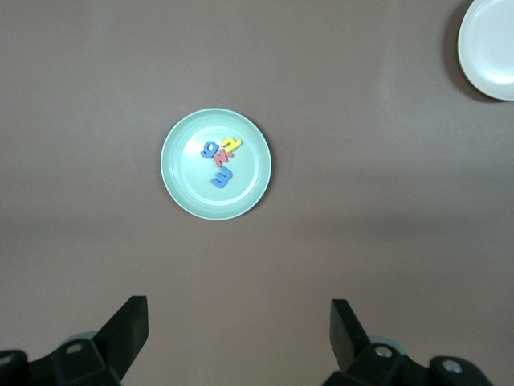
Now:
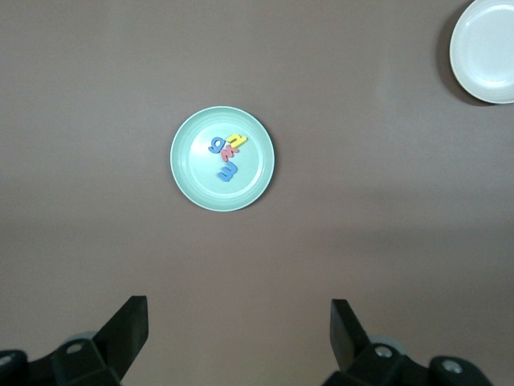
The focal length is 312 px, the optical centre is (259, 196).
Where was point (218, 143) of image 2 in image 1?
[211, 147]
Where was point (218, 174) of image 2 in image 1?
[211, 181]
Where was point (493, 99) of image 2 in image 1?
[504, 95]
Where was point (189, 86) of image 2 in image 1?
[178, 87]
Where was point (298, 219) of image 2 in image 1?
[297, 225]
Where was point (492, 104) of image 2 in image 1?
[503, 100]
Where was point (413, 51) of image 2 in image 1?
[418, 45]
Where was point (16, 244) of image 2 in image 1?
[1, 257]
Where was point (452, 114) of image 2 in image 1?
[460, 112]
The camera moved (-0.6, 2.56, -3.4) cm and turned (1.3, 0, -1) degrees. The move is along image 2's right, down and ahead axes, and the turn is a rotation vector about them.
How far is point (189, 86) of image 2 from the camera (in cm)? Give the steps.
Same point in image 1: (178, 87)
Lens distortion: small
Without the rotation = (178, 87) rotated by (-1.3, 0, 1) degrees = (180, 94)
Disparity in x = 180 − 189 = -9 px, too small to triangulate
Depth ≈ 60.5 cm
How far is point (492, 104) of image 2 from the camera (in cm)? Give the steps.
Same point in image 1: (503, 100)
Lens distortion: small
Without the rotation = (503, 100) rotated by (-1.3, 0, 1) degrees = (503, 112)
Disparity in x = 503 − 492 = 11 px
Pixels from centre = 503 − 259 = 244 px
Depth = (focal length × move right − pixels from centre × move ahead) / disparity = (312 × (-0.6) − 244 × (-3.4)) / 11 = (-187.2 − (-829.6)) / 11 = 642.4 / 11 = 58.4 cm
